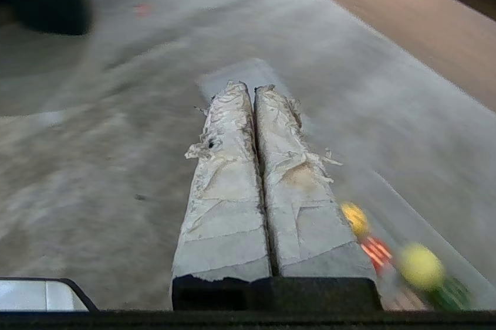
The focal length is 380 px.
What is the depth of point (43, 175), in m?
0.841
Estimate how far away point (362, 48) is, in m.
1.036
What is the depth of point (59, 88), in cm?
100.6
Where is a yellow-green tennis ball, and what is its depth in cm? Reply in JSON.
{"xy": [419, 264], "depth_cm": 61.9}
